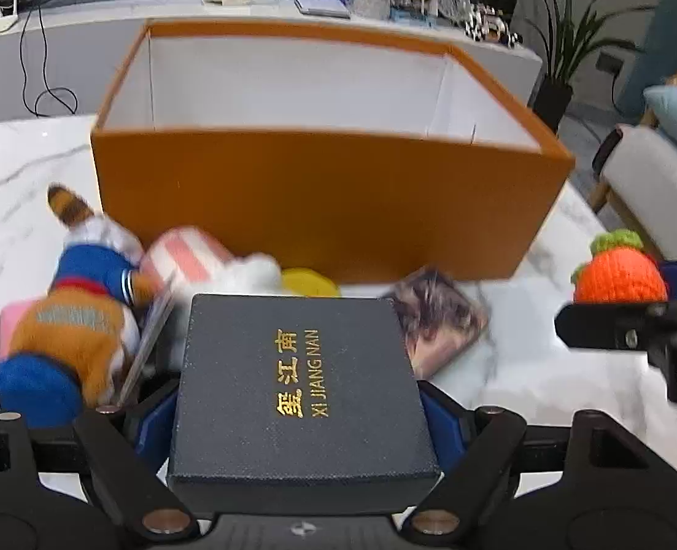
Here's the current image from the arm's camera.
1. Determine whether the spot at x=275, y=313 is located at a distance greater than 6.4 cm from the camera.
Yep
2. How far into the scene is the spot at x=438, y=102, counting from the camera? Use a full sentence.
The range from the camera to the spot at x=438, y=102 is 44.6 cm.
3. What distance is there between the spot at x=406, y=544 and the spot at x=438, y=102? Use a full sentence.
The vector from the spot at x=406, y=544 to the spot at x=438, y=102 has a length of 45.7 cm.
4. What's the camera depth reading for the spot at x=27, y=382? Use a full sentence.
Relative to the camera, the spot at x=27, y=382 sits at a depth of 14.2 cm.
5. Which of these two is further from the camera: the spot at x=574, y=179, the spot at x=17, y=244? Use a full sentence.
Depth comparison of the spot at x=574, y=179 and the spot at x=17, y=244: the farther is the spot at x=574, y=179.
